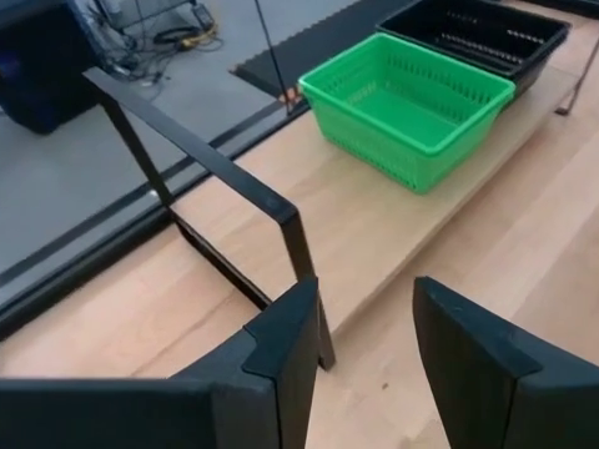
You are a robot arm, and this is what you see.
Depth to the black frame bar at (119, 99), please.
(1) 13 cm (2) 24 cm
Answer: 2
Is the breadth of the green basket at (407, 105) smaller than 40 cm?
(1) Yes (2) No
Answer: 1
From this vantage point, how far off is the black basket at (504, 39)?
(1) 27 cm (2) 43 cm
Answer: 2
